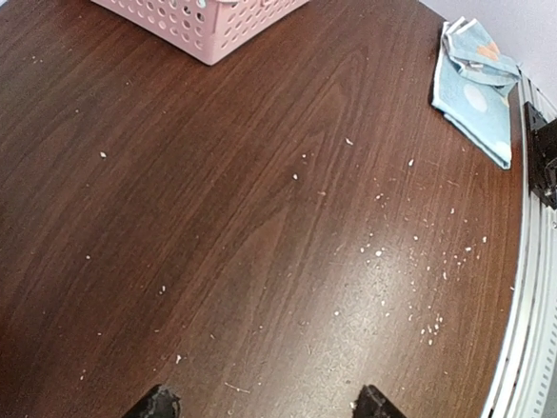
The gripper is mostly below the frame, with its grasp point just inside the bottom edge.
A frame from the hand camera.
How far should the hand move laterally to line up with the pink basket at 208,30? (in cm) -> About 4.4 centimetres left.
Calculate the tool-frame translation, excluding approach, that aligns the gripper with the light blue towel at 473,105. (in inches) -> It's 10.8 inches right and 4.3 inches up.
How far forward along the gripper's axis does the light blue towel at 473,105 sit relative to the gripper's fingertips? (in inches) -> Roughly 12.3 inches ahead of the tips.
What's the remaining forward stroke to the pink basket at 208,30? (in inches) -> 7.9 inches.
